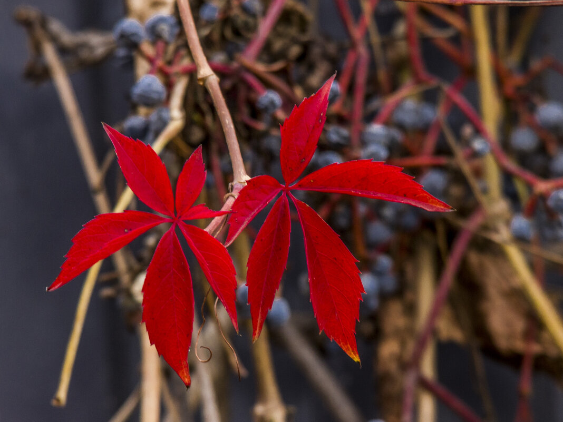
Question: Quick question, how long is the red leaf at pixel (331, 280) in centimeters? Answer in a sentence.
Answer: At full length, the red leaf at pixel (331, 280) measures close to 5.8cm.

Question: Width across the red leaf at pixel (331, 280), please. (in centimeters) Answer in a sentence.
Answer: To fit around the red leaf at pixel (331, 280), the fingers should spread 1.8cm.

Question: Tell me the distance from the viewpoint to the red leaf at pixel (331, 280). (in centimeters) Answer in a sentence.
Answer: The red leaf at pixel (331, 280) appears at a camera distance of 24.9cm.

